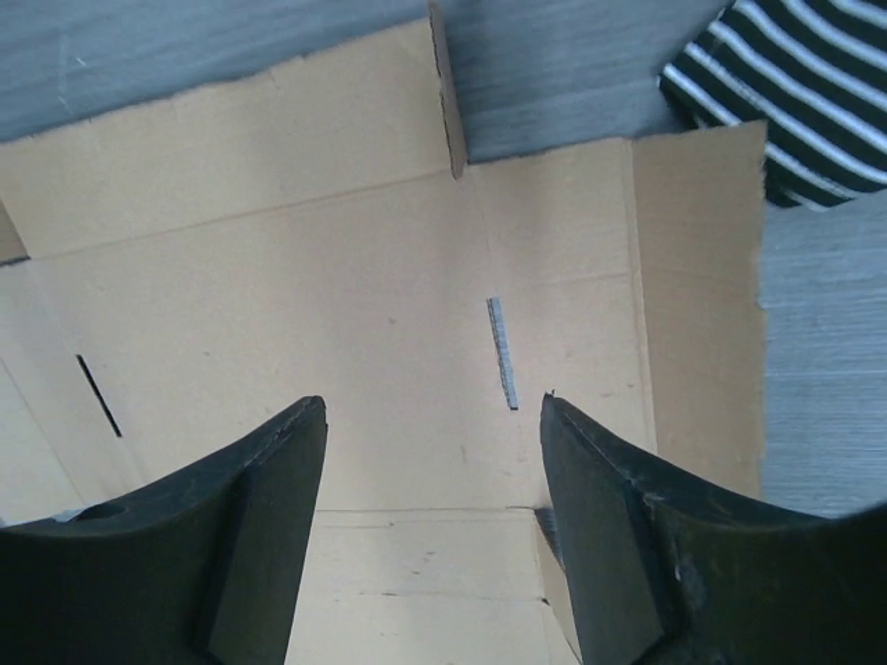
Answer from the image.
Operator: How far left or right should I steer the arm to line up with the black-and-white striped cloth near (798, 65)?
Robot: My estimate is 127 mm right.
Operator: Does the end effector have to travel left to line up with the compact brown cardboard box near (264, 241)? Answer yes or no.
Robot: Yes.
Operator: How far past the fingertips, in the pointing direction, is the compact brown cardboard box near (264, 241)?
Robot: About 134 mm, forward only.
